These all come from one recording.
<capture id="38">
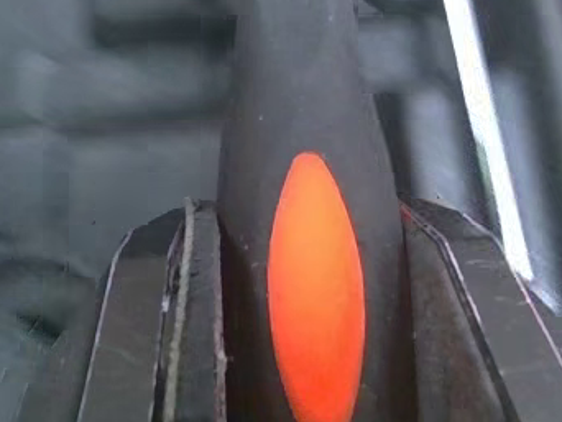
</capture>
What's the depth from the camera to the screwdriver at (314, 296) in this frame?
0.072 meters

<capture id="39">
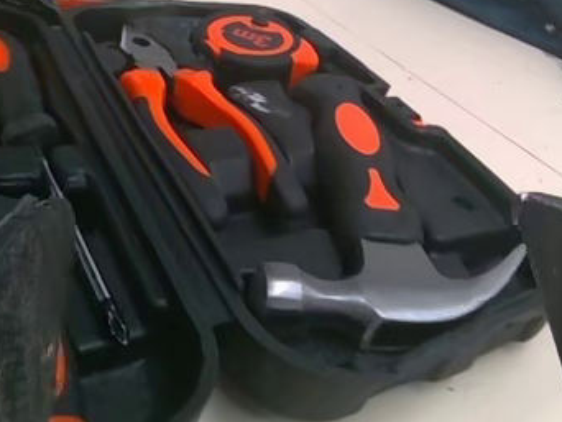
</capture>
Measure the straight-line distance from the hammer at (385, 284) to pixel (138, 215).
0.082 meters

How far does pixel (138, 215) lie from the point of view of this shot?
0.206 meters

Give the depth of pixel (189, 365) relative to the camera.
0.175 meters

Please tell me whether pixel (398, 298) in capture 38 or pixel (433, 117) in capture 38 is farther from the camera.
pixel (433, 117) in capture 38

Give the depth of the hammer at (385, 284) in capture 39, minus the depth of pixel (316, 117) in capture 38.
0.138 meters

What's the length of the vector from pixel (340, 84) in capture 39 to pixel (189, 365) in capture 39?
0.176 meters

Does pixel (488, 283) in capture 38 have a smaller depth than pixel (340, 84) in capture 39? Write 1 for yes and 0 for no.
1

